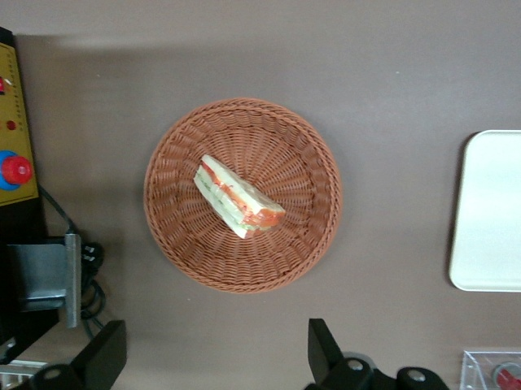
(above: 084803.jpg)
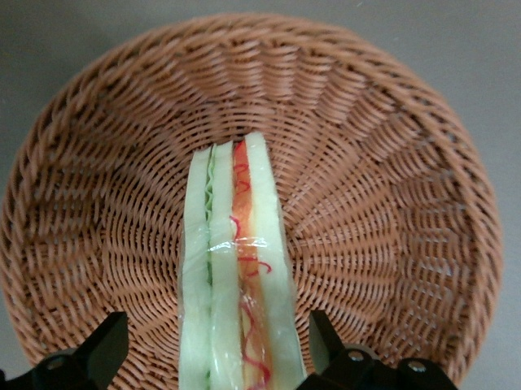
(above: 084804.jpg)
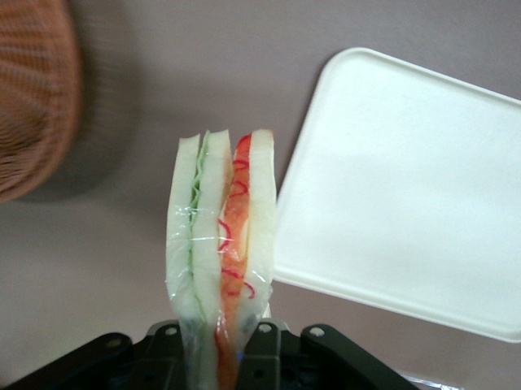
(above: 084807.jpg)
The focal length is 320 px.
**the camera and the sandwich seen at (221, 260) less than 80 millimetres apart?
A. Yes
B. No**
B. No

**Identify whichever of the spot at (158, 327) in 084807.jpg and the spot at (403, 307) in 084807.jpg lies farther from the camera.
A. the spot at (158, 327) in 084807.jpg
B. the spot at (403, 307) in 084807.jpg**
B. the spot at (403, 307) in 084807.jpg

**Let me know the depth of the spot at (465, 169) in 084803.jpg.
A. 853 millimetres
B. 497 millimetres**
B. 497 millimetres

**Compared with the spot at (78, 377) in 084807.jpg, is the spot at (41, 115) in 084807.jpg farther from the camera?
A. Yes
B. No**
A. Yes

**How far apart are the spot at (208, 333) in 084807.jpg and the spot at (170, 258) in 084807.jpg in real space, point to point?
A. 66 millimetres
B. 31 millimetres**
B. 31 millimetres

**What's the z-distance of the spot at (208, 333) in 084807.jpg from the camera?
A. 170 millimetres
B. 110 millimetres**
B. 110 millimetres

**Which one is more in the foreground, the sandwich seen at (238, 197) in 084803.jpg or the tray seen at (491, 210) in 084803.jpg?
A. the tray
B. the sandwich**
B. the sandwich

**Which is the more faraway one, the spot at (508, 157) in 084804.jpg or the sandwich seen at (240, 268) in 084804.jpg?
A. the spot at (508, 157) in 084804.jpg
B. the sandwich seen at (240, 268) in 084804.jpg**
A. the spot at (508, 157) in 084804.jpg

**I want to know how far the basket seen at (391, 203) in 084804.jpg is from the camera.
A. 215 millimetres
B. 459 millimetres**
A. 215 millimetres

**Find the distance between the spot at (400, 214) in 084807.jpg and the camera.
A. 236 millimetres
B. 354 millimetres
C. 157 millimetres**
B. 354 millimetres

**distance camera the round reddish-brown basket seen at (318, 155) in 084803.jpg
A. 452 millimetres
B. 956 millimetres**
A. 452 millimetres

